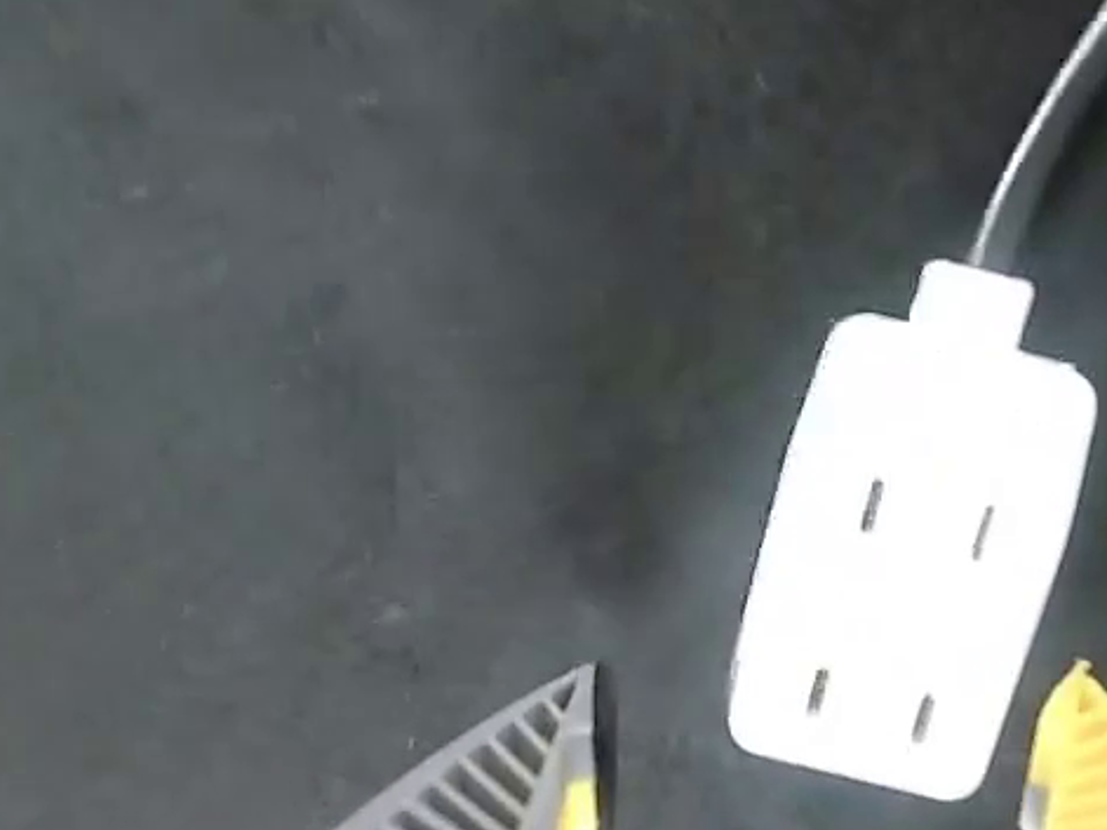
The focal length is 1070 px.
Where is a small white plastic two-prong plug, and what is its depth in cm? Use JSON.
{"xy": [922, 513], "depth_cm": 11.2}
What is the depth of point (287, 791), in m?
0.149
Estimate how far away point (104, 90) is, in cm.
12.5
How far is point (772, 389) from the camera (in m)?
0.127
